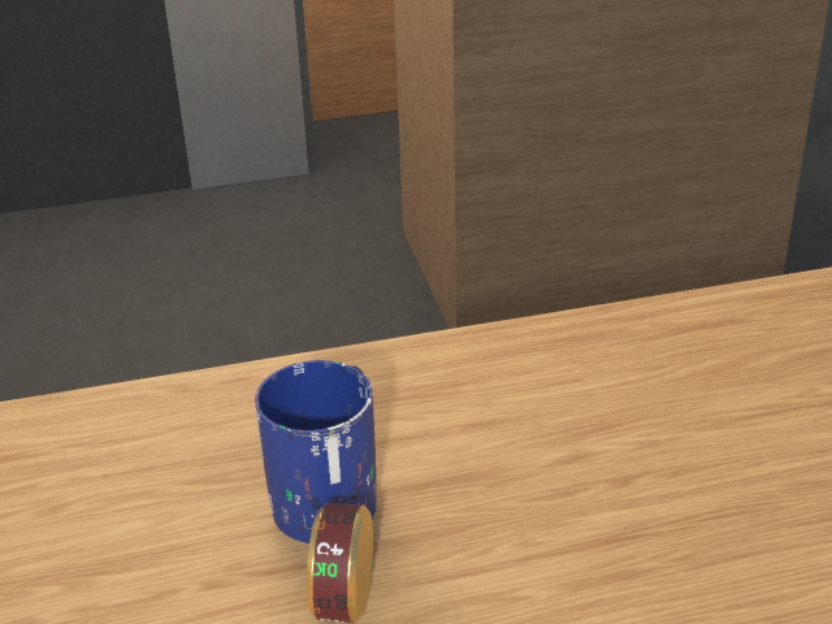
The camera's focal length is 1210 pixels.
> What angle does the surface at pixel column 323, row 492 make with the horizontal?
Roughly 89°.
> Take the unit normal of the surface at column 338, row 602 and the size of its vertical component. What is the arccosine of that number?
Roughly 86°.
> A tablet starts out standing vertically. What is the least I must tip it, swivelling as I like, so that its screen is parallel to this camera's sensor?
Roughly 34°.
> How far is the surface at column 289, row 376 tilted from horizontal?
Roughly 89°.
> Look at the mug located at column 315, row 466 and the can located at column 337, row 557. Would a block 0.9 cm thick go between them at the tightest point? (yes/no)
Yes.
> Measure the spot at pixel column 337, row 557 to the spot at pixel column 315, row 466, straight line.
Roughly 9.0 cm.
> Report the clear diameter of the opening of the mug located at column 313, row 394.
Roughly 8.6 cm.
